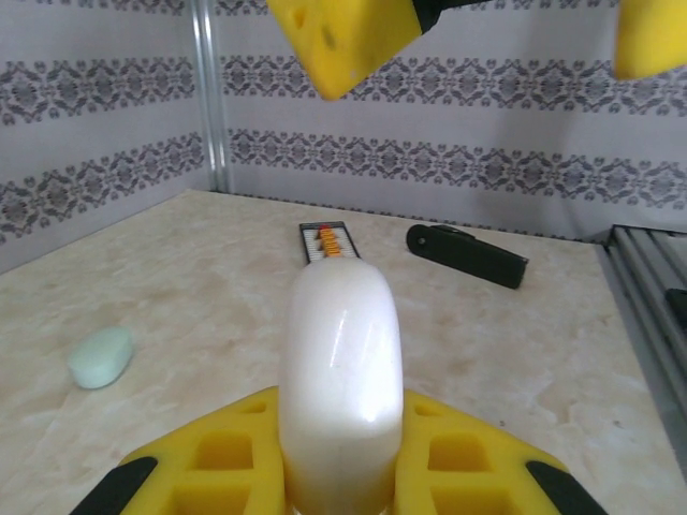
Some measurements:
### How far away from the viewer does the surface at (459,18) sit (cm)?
Approximately 62 cm.

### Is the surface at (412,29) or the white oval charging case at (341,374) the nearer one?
The white oval charging case at (341,374) is closer.

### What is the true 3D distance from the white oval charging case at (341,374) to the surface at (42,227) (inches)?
My estimate is 25 in.

